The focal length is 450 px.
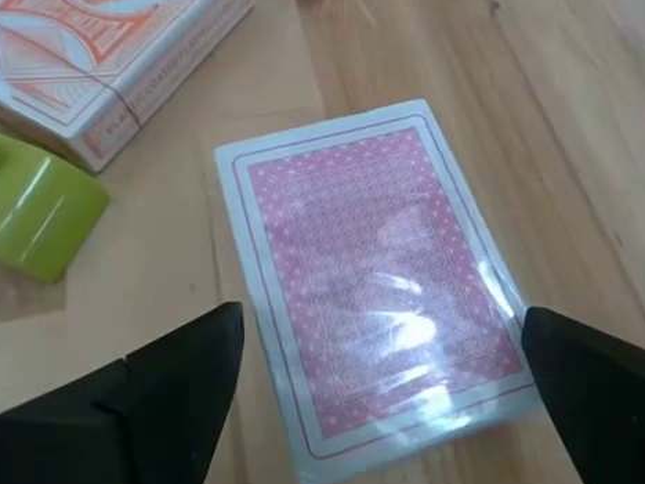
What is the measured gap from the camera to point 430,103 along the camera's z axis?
0.518 feet

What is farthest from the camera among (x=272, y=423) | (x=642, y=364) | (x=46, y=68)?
(x=46, y=68)

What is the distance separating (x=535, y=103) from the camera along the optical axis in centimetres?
15.8

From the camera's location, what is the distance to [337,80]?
0.532 feet

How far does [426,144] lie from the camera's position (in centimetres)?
14.8

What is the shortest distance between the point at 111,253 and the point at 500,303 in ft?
0.380

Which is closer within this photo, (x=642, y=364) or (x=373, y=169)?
(x=642, y=364)

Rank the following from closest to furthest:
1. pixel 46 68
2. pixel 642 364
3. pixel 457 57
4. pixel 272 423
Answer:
pixel 642 364 < pixel 272 423 < pixel 46 68 < pixel 457 57

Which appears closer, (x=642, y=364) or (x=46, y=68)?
(x=642, y=364)

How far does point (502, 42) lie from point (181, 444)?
172mm

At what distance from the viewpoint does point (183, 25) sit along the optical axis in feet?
0.484

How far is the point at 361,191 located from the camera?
0.463ft

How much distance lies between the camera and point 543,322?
96 millimetres

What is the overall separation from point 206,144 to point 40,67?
0.173 feet

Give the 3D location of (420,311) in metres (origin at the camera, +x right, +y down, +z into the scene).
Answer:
(0.028, 0.020, 0.127)

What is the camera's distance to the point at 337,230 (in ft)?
0.447

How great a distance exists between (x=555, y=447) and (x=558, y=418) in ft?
0.105

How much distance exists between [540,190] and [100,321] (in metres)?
0.141

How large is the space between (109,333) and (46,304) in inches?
0.84

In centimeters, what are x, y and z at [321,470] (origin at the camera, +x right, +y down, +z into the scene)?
(0.0, 5.8, 11.3)

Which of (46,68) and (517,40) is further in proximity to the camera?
(517,40)

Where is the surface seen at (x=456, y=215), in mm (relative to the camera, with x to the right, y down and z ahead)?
(42, -8, 138)

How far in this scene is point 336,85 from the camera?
0.161 meters
